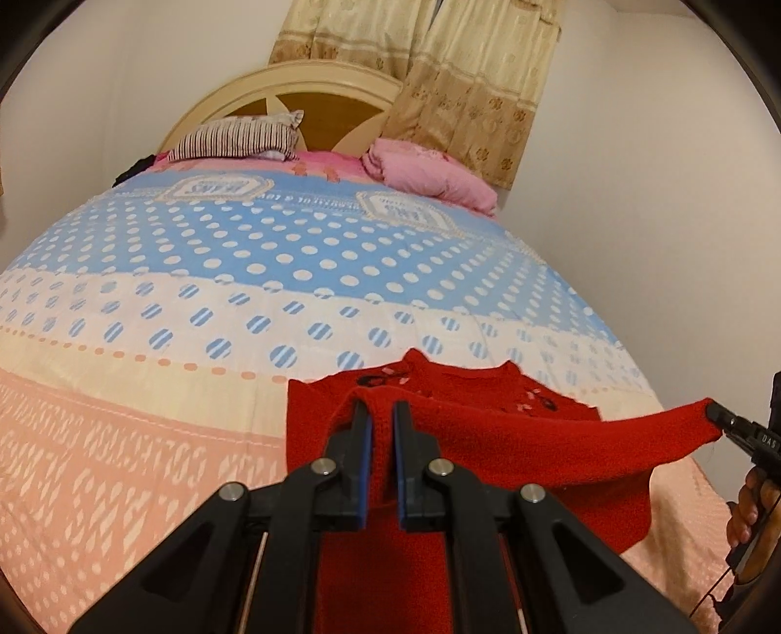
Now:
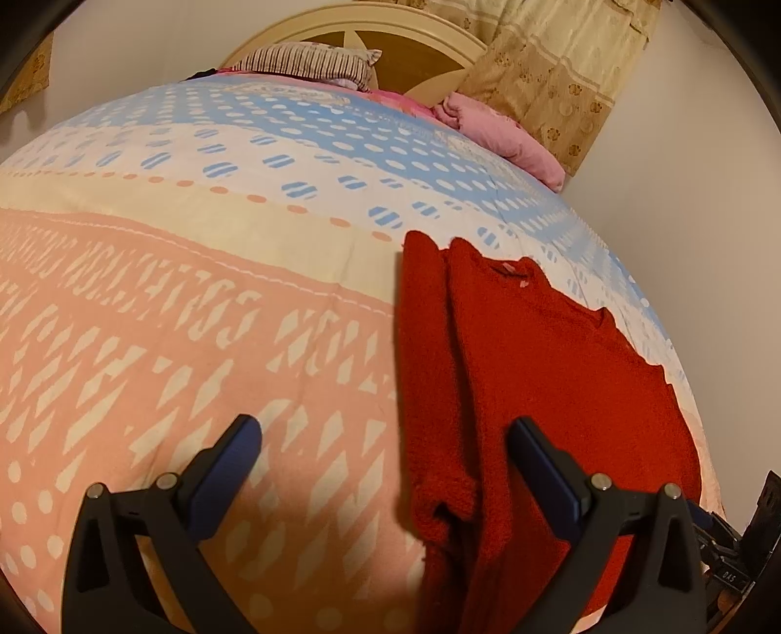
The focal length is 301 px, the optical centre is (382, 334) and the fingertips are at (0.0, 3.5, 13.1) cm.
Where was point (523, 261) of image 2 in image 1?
[406, 357]
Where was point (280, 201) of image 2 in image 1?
[206, 364]
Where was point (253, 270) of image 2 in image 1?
[198, 432]
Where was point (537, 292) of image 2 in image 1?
[419, 383]
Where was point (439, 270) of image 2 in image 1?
[312, 405]
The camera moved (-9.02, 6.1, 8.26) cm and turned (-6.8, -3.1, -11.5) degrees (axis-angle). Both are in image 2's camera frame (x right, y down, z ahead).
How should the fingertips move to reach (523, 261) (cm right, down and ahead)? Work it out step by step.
In image 1: (406, 357)
Lens distortion: too large to triangulate
Depth ≈ 25.7 cm
Right of the camera ≈ 13.4 cm
Down from the camera ≈ -6.9 cm
From the fingertips = (right, down, depth) - fingertips = (13.4, -6.9, 25.7) - (0.0, 3.5, 13.1) = (13.4, -10.4, 12.6) cm
Between the fingers? no
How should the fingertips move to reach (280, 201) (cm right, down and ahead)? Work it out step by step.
In image 1: (206, 364)
Lens distortion: too large to triangulate
Depth ≈ 19.6 cm
Right of the camera ≈ -7.4 cm
Down from the camera ≈ -9.8 cm
From the fingertips = (right, down, depth) - fingertips = (-7.4, -9.8, 19.6) - (0.0, 3.5, 13.1) = (-7.4, -13.3, 6.5) cm
Between the fingers? no
